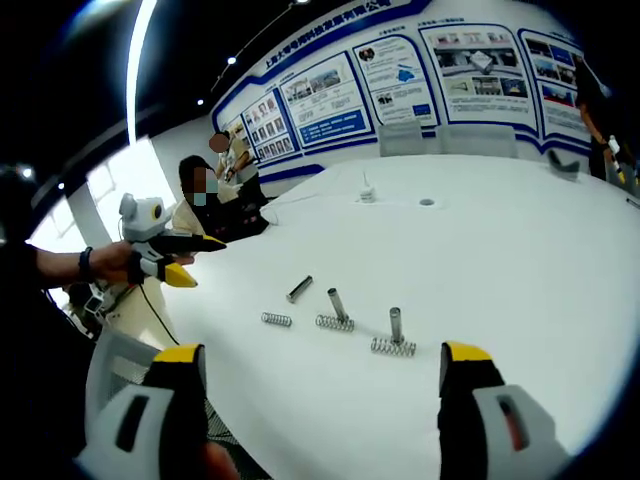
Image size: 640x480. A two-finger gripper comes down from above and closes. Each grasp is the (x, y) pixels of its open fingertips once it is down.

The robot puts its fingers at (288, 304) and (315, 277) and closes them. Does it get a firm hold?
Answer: Yes

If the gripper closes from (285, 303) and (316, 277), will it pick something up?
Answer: Yes

